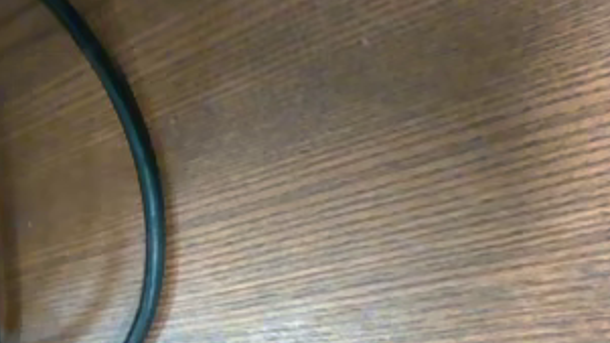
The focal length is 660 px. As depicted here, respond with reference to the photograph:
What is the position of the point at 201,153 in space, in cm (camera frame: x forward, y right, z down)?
(18.5, -2.9, -0.5)

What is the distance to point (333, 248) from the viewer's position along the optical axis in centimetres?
17.3

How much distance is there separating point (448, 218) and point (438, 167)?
0.041 ft

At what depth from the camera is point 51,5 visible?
192 millimetres

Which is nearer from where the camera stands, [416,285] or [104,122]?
[416,285]

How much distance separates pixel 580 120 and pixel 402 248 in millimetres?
53

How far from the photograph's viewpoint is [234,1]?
167 mm

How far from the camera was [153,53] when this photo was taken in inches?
7.24

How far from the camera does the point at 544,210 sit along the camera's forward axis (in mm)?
144

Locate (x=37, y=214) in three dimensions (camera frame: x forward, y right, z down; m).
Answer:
(0.226, -0.091, 0.014)

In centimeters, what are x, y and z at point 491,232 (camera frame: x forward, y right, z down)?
(15.2, 4.3, 1.4)

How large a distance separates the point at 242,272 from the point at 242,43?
6.6 centimetres

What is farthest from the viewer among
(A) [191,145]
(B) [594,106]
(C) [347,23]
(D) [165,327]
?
(D) [165,327]

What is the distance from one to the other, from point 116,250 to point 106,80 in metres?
0.06

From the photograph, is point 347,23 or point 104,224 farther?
point 104,224

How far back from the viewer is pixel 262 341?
0.636 ft

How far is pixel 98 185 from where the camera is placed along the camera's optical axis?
208 millimetres

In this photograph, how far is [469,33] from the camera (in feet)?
0.46

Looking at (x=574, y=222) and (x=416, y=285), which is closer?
(x=574, y=222)

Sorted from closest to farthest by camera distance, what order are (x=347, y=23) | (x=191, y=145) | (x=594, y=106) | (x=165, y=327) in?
(x=594, y=106)
(x=347, y=23)
(x=191, y=145)
(x=165, y=327)

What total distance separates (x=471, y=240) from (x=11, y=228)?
164mm

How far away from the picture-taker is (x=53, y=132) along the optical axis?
0.694 feet

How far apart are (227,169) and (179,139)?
17mm
